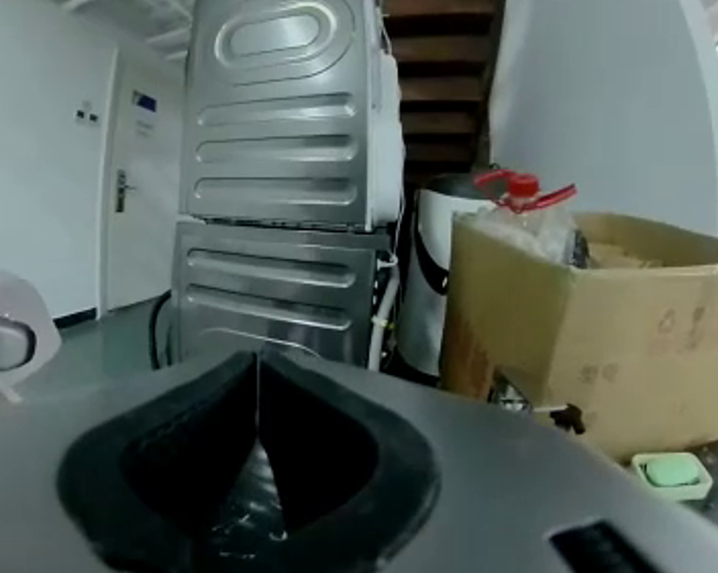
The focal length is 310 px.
I want the one farther from the camera, point (135, 127) or point (429, 60).
Answer: My answer is point (135, 127).
From where this photo was taken, how far away is point (400, 170)?
Answer: I'd say 66 centimeters.
I'm wondering how far point (96, 166) is from point (413, 158).
Answer: Straight line: 238 centimeters.
In terms of depth, which comes first from the camera: point (374, 129) or point (80, 135)?
Answer: That's point (374, 129).
What's the distance from my viewpoint to point (413, 158)?
Answer: Somewhere near 228 centimeters.
depth of point (96, 166)
Answer: Looks like 152 centimeters.
How far do you reckon point (400, 170) is from point (135, 127)?
Answer: I get 234 centimeters.
Find the distance between point (429, 60) and point (374, 129).
Answer: Approximately 132 centimeters.
